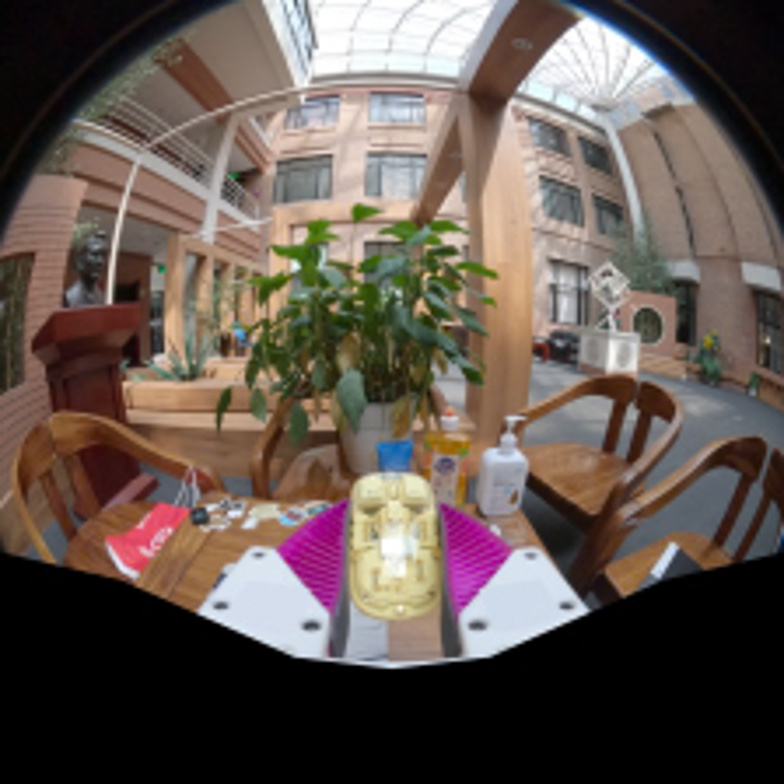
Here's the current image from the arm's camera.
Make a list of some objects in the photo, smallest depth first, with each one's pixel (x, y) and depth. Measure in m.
- orange bottle: [446, 449], 0.502 m
- white pump bottle: [505, 470], 0.516 m
- wooden chair: [586, 484], 0.887 m
- white cube sculpture: [603, 351], 4.683 m

